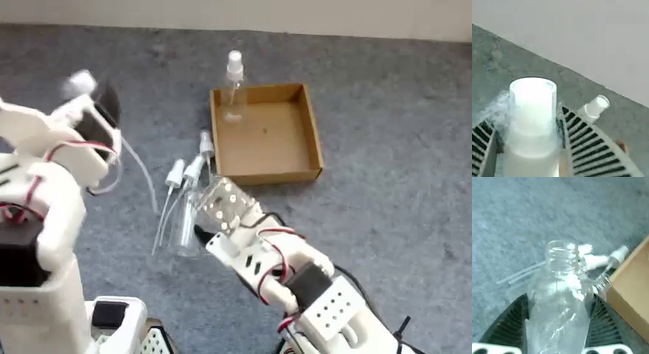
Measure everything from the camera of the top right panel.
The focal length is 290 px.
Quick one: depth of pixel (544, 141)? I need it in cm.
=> 11.7
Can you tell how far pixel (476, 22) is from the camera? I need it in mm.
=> 504
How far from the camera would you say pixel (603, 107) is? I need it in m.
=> 0.346
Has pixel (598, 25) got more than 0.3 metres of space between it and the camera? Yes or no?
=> yes
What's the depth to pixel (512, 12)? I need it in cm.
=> 48.4
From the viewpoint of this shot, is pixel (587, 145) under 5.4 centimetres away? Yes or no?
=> no
